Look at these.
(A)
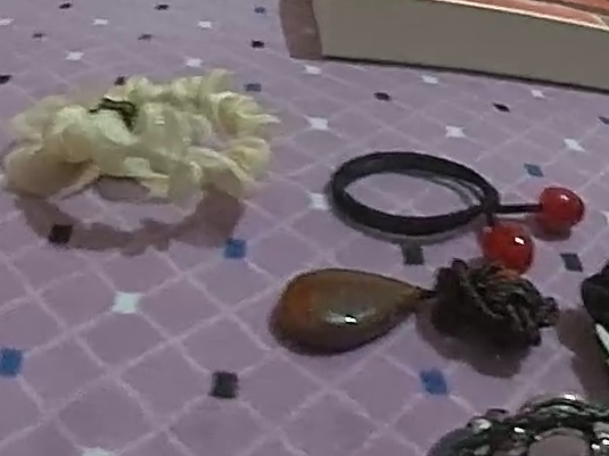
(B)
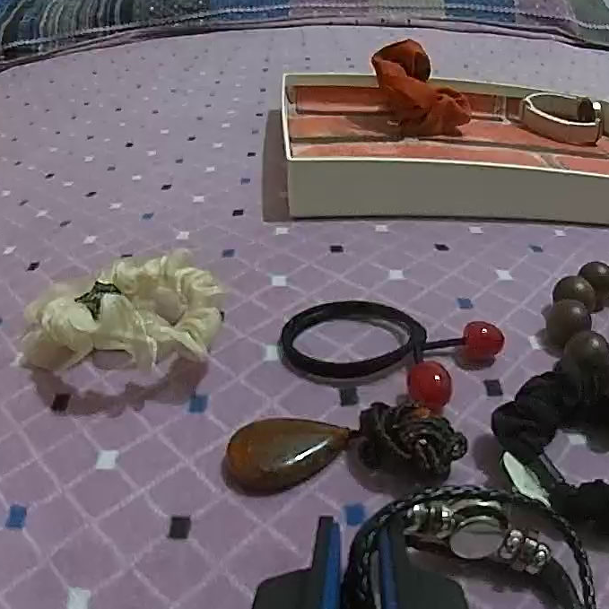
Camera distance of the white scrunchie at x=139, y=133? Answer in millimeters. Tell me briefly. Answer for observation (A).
Close to 177 mm.
